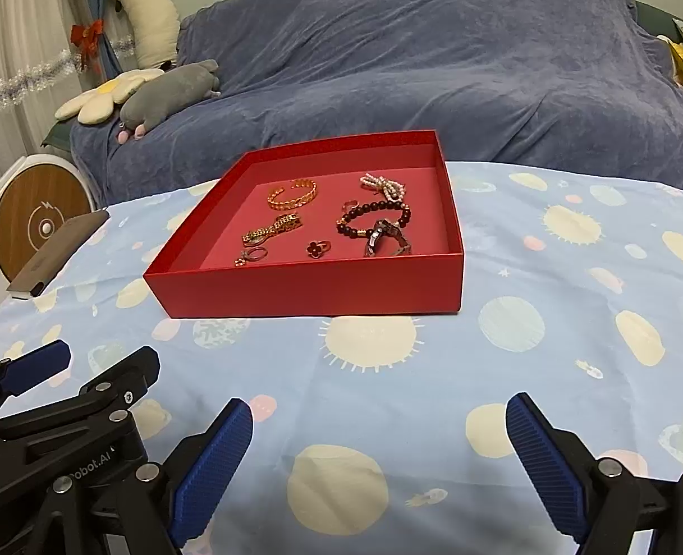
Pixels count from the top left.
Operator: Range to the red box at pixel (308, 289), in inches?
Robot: 9.0
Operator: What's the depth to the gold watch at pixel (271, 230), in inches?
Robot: 13.2
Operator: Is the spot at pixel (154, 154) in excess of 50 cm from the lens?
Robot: yes
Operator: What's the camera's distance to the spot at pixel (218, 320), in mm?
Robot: 263
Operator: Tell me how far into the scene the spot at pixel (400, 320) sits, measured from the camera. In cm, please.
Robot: 23.1
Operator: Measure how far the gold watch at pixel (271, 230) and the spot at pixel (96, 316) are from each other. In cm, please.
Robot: 21.4
